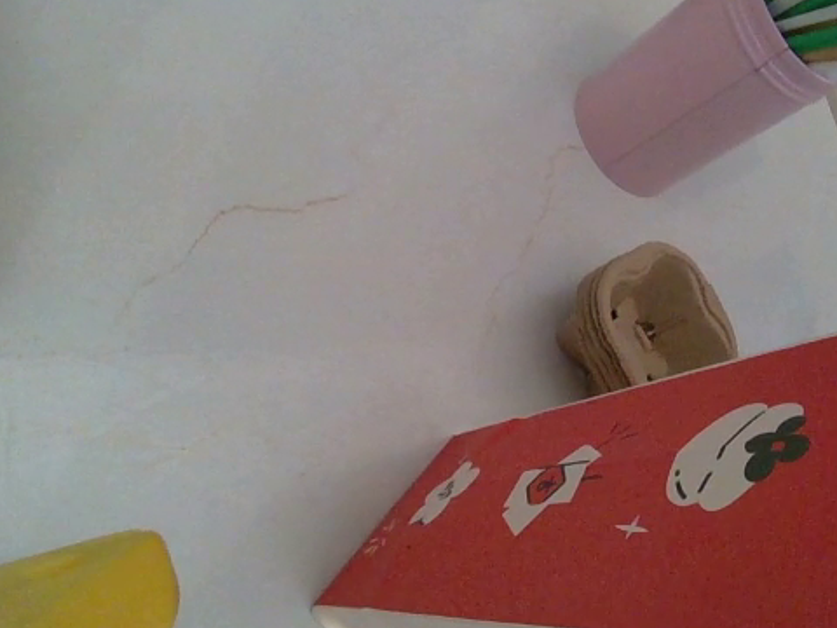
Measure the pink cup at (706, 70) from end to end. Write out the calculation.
Physical size ≈ 15.1 cm
Opposite edges: (585, 142), (776, 29)
Size in the image = √((776 - 585)² + (142 - 29)²) = 222 px
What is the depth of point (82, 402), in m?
0.268
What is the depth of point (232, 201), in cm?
33.0
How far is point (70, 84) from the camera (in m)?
0.303
